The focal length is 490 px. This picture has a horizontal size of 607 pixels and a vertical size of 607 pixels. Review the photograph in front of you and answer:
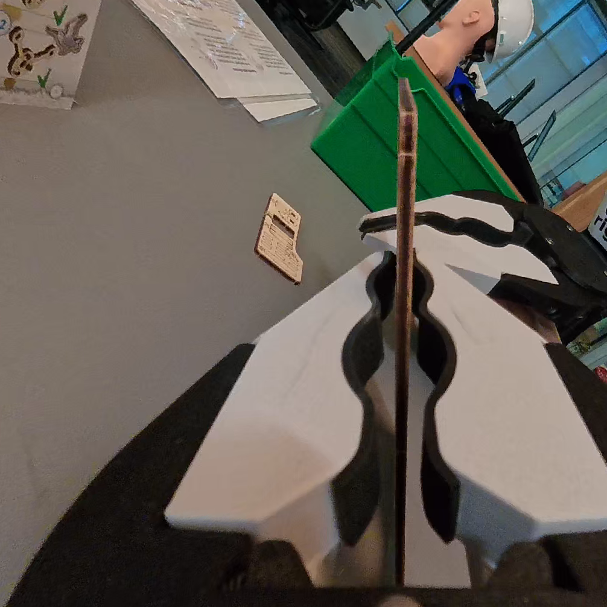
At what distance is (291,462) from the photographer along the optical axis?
7.4 centimetres

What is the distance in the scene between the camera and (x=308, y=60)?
3.86 meters

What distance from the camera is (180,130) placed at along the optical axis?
0.888 ft

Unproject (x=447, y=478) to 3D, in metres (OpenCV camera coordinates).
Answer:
(0.022, 0.025, 0.068)

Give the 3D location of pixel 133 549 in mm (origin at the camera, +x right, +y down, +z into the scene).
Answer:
(-19, 31, 67)

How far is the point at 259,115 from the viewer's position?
14.42 inches

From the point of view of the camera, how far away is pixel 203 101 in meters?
0.31

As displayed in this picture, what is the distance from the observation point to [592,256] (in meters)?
0.25

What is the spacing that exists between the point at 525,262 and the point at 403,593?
204 mm

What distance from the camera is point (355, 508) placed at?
73mm

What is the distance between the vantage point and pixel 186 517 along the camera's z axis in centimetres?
7.0

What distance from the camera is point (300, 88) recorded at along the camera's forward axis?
1.624ft

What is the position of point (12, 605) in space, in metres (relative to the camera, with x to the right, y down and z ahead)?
(-0.031, 0.034, 0.065)
